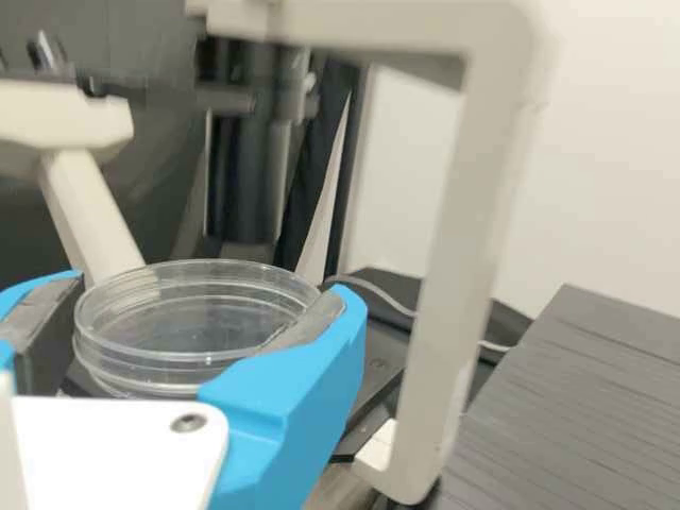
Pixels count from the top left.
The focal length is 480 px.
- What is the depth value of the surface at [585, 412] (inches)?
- The surface at [585, 412] sits about 14.0 inches away.
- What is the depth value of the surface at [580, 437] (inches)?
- The surface at [580, 437] sits about 12.8 inches away.
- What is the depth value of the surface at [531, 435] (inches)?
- The surface at [531, 435] sits about 12.6 inches away.
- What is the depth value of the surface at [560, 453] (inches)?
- The surface at [560, 453] sits about 12.0 inches away.
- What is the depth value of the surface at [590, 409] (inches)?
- The surface at [590, 409] sits about 14.3 inches away.
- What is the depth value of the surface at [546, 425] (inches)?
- The surface at [546, 425] sits about 13.1 inches away.
